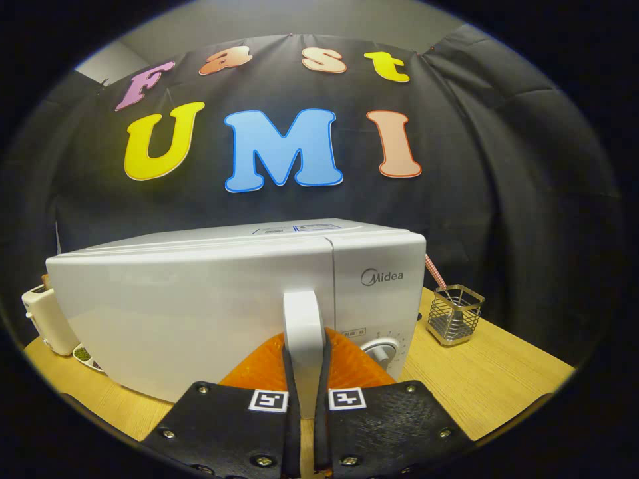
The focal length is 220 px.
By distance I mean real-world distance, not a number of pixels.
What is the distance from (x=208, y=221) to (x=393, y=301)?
0.554m

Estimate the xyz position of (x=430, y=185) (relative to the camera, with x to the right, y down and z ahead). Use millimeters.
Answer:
(353, -200, 613)

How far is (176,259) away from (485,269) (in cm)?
81.6

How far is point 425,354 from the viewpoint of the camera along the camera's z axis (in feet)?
0.946

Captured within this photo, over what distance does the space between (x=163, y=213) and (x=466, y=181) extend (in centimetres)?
97.0

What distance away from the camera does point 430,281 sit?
2.063 ft

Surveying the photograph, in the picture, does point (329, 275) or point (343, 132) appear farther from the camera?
point (343, 132)

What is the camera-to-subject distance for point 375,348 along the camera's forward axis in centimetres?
14.6

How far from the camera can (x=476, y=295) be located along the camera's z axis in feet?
1.011

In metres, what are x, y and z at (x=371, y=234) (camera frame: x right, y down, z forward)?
(0.037, -0.004, 0.153)

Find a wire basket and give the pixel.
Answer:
(455, 315)

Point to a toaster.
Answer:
(46,316)

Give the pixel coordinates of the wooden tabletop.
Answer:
[495,386]

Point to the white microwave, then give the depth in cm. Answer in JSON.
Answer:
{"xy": [222, 306], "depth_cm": 12.4}

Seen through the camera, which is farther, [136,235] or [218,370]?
[136,235]

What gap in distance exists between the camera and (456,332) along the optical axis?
0.297 metres

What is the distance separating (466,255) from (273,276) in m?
0.705

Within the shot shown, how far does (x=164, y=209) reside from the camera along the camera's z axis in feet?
1.725

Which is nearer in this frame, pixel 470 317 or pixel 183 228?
pixel 470 317

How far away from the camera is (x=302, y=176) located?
0.572 metres

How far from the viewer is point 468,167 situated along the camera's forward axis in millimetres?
583
